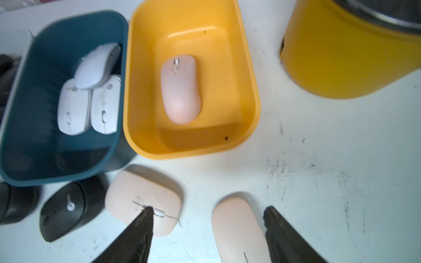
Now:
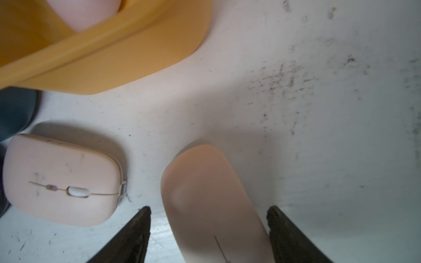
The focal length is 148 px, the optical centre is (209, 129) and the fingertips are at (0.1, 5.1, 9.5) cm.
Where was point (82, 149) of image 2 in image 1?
[165, 187]
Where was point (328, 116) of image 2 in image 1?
[301, 193]
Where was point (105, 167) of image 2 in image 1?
[176, 200]
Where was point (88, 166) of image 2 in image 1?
[167, 198]
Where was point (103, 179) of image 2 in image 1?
[173, 208]
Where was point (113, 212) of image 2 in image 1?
[172, 230]
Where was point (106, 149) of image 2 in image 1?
[175, 189]
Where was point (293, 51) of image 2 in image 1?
[284, 155]
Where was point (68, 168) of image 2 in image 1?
[156, 197]
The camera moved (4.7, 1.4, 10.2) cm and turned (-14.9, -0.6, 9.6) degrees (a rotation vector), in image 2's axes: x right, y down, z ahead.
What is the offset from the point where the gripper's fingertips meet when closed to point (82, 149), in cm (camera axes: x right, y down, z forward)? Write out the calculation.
Match in image 1: (165, 187)
Lens distortion: small
Without the rotation = (165, 187) rotated by (14.9, 0.6, -9.6) degrees = (176, 152)
Shift in x = 176 - 82 = 94 px
Pixels from centre = 176 - 209 = -33 px
Depth = (focal length * move right - pixels from centre * move ahead) / shift = (148 * 4.7 - (-33) * 10.2) / 94 = (695.6 - (-336.6)) / 94 = 1032.2 / 94 = 11.0 cm
Right of the camera = (x - centre x) * depth / focal length = (82 - 209) * 11.0 / 148 = -9.4 cm
Down from the camera = (y - centre y) * depth / focal length = (149 - 129) * 11.0 / 148 = 1.5 cm
Offset = (right, down, depth) - fingertips = (-9.4, 1.5, 11.0) - (0.1, 5.1, 9.5) = (-9.5, -3.6, 1.5) cm
Would the fingertips close on that exact spot? no
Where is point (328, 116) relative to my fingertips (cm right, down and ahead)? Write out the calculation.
Match in image 1: (301, 193)
Lens distortion: small
Without the rotation = (301, 193) rotated by (14.9, 0.6, -9.6) degrees = (303, 136)
Shift in x = 303 - 328 = -25 px
Pixels from centre = 303 - 209 = 94 px
Depth = (focal length * move right - pixels from centre * move ahead) / shift = (148 * 4.7 - 94 * 10.2) / (-25) = (695.6 - 958.8) / (-25) = -263.2 / (-25) = 10.5 cm
Right of the camera = (x - centre x) * depth / focal length = (328 - 209) * 10.5 / 148 = 8.4 cm
Down from the camera = (y - centre y) * depth / focal length = (116 - 129) * 10.5 / 148 = -0.9 cm
Offset = (right, down, depth) - fingertips = (8.4, -0.9, 10.5) - (0.1, 5.1, 9.5) = (8.3, -6.0, 1.0) cm
Would the fingertips close on that exact spot? no
